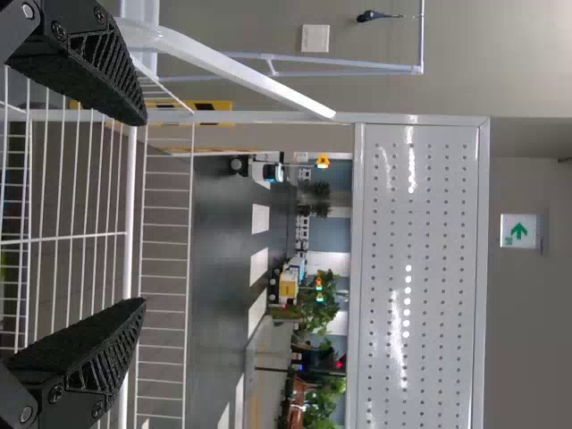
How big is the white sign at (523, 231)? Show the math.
Physical size ≈ 23.9 cm
Edges: (500, 230), (538, 232)
Apparent size = sqrt((538 - 500)^2 + (232 - 230)^2) = 38 px
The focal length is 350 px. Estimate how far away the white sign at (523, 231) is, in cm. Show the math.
Depth = focal length * physical size / apparent size = 350 * 23.9 / 38 = 220.1 cm
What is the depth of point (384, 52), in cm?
151.1
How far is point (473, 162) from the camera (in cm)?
50.2
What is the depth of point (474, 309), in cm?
50.0
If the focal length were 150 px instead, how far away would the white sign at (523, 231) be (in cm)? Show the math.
Depth = focal length * physical size / apparent size = 150 * 23.9 / 38 = 94.3 cm
